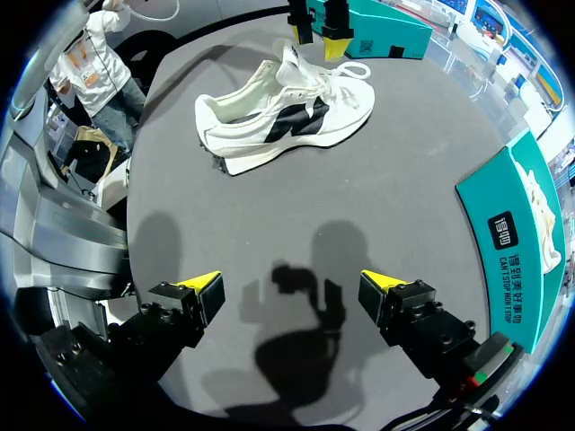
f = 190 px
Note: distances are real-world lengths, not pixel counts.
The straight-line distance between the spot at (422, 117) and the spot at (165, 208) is 531 millimetres.
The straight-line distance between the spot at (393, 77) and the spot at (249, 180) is 425 millimetres.
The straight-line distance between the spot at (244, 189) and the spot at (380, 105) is 305 millimetres.
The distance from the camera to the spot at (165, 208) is 283 millimetres.
